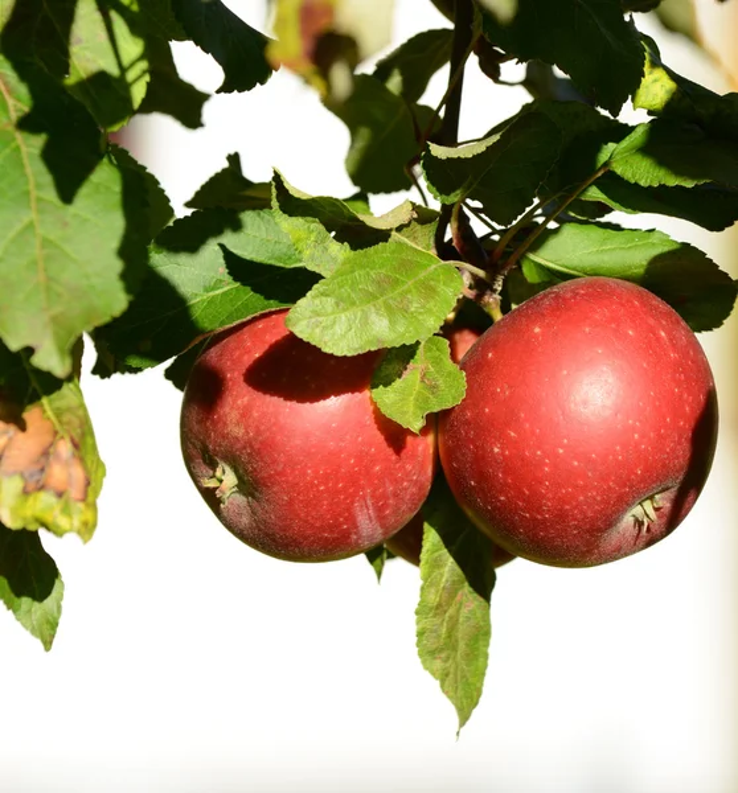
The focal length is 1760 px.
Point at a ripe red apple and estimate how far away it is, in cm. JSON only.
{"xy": [582, 426], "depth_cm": 44.4}
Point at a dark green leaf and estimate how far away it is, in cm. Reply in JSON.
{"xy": [455, 602], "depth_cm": 49.6}
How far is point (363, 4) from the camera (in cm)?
46.7
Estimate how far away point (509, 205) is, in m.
0.46
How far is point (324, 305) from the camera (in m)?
0.41
